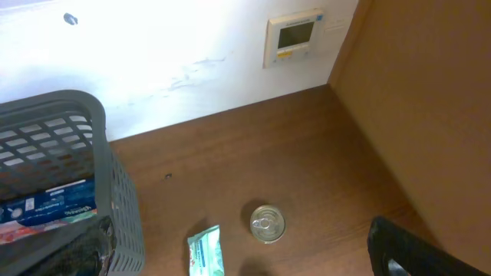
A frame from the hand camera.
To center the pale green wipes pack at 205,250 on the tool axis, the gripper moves seventy-six millimetres left and three hundred thirty-two millimetres down.
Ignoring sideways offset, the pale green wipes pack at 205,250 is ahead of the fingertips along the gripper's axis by two hundred seventy-seven millimetres.
